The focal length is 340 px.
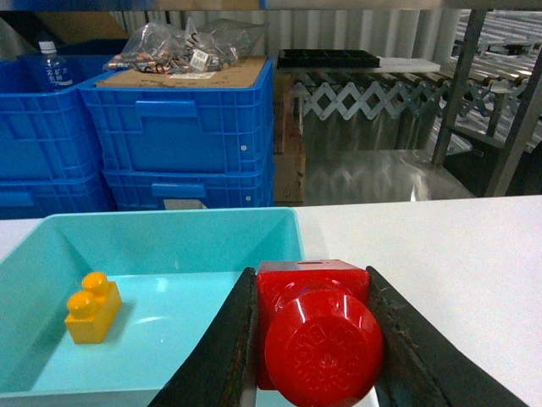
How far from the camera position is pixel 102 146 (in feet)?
2.105

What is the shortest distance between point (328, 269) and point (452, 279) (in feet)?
1.541

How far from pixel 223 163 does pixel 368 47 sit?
1759 millimetres

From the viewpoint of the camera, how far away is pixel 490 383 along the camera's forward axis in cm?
6.3

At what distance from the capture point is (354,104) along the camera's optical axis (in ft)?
4.948

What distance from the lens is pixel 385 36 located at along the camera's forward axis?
1.969 metres

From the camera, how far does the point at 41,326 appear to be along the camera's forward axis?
1.291ft

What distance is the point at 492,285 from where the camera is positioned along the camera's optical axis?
1.567 feet

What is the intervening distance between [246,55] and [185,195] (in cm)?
43.1

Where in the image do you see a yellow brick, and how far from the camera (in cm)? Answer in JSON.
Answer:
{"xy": [92, 307], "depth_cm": 36.3}

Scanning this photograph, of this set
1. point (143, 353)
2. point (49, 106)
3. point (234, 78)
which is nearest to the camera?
point (143, 353)

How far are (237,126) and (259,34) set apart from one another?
1.361 ft

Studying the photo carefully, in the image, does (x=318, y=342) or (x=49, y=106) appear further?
(x=49, y=106)

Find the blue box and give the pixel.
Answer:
(169, 230)

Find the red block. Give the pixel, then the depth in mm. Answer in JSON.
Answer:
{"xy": [318, 335], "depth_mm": 71}

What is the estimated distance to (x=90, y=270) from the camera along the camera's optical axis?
1.523 ft

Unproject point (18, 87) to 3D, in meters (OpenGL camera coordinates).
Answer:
(-0.653, 0.319, -0.864)

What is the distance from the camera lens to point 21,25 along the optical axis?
125.6 cm

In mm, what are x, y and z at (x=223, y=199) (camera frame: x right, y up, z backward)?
(-102, 26, -679)

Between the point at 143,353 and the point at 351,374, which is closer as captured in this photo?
the point at 351,374
